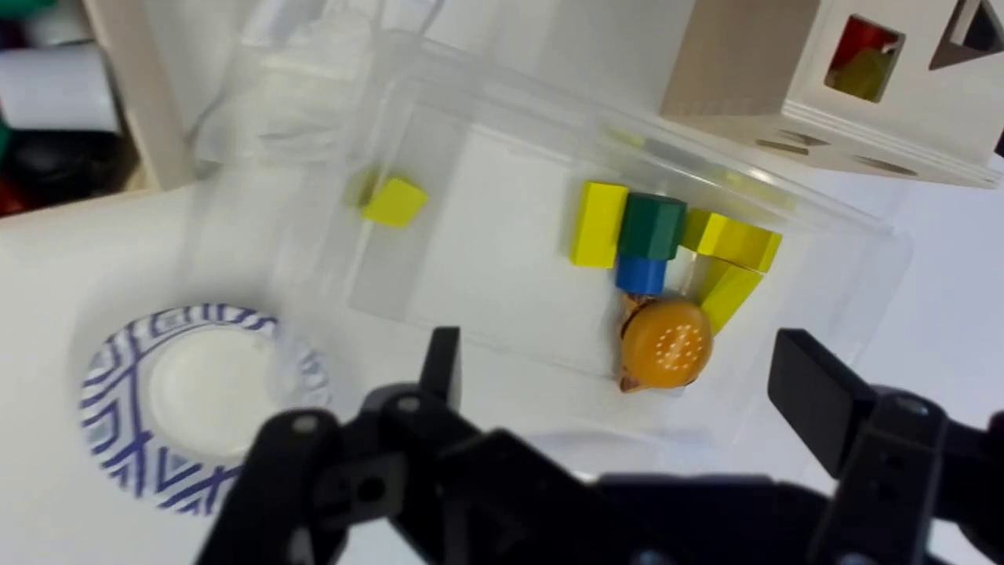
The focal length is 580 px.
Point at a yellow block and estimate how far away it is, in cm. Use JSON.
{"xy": [605, 197], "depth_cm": 40.1}
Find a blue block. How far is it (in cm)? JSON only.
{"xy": [639, 271], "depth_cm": 41.3}
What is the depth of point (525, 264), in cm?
42.2
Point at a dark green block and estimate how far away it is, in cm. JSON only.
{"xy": [653, 222], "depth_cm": 39.1}
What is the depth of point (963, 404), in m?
0.527
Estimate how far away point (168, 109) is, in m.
0.341
